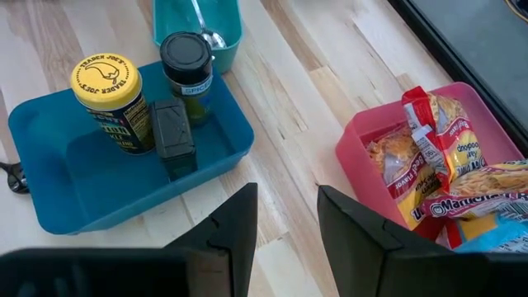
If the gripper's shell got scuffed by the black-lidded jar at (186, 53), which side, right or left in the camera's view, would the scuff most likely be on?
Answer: left
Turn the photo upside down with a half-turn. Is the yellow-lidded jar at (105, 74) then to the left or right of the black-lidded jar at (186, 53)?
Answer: right
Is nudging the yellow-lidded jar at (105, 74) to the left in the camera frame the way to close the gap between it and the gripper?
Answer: no
